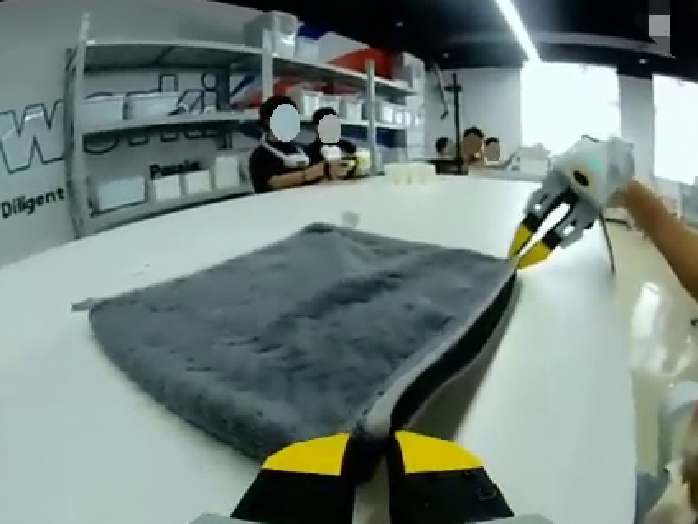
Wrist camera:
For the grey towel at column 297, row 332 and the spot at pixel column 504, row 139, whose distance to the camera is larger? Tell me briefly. The spot at pixel column 504, row 139, by depth.
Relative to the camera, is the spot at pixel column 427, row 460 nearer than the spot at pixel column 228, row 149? yes
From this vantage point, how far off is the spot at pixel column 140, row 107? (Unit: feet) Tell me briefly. About 6.6 feet.
